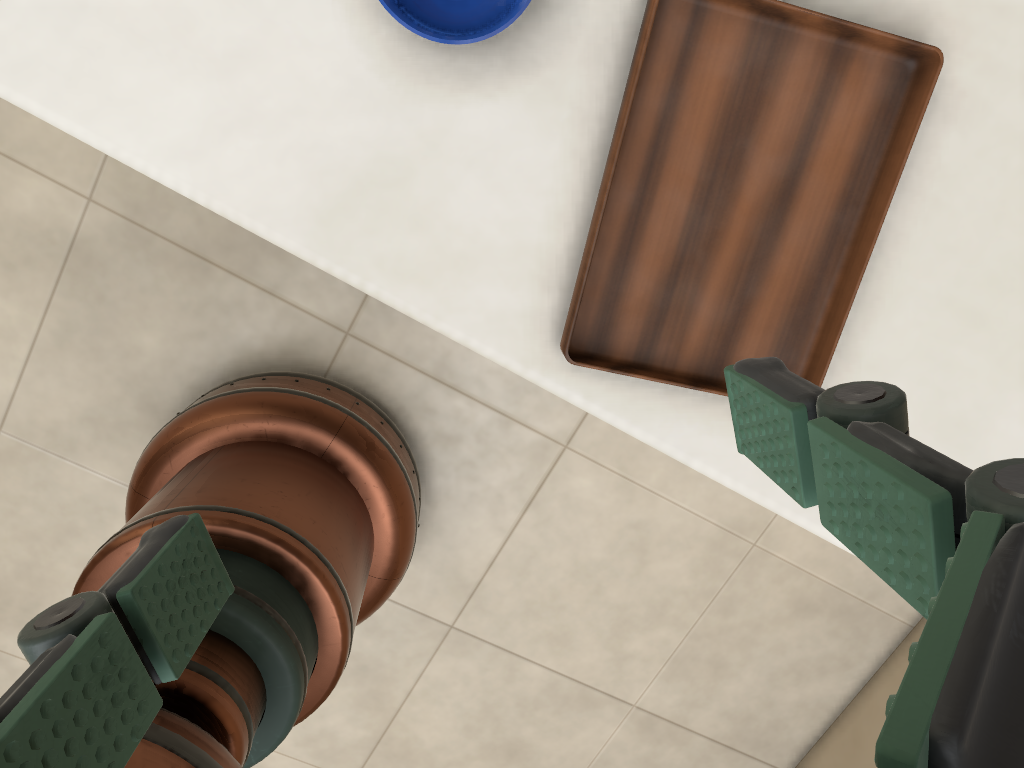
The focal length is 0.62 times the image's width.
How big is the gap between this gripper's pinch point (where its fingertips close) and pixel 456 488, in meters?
1.212

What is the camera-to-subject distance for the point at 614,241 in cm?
47.1

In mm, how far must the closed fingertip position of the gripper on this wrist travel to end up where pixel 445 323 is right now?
327

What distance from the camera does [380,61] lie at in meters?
0.429

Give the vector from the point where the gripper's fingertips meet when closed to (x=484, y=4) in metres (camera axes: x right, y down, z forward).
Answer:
(-0.007, -0.269, 0.245)

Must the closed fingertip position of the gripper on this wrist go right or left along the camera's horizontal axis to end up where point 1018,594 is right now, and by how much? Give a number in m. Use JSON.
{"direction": "right", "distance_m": 0.072}

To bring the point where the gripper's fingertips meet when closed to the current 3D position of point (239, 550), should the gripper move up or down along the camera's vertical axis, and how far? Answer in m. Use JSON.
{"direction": "down", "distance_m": 0.195}

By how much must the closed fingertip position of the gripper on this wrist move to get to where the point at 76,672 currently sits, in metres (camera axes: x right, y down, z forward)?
(-0.067, 0.026, -0.054)

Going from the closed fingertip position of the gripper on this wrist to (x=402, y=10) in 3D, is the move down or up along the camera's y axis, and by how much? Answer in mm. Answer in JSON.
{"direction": "up", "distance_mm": 254}

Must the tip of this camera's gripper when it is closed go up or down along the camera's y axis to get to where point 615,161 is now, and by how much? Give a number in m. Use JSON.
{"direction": "up", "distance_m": 0.174}

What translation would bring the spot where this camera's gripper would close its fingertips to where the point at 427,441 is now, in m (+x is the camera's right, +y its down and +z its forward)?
(-0.163, 0.093, 1.156)

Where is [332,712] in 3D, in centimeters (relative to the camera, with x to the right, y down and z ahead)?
(-42.0, 76.9, 150.9)

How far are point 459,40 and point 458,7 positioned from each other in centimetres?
4.5

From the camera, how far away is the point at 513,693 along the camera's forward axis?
1527 millimetres

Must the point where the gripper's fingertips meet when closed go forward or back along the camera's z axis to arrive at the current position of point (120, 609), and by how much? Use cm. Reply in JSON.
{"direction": "back", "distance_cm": 3.2}

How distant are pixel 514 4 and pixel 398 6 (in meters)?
0.071

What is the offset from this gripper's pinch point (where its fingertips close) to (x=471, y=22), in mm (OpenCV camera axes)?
(-16, -257, 245)

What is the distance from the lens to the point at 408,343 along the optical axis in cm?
126.1

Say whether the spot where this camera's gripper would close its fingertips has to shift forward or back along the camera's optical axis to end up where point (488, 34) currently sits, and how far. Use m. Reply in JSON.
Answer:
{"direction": "forward", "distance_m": 0.219}

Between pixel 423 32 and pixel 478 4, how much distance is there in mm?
54
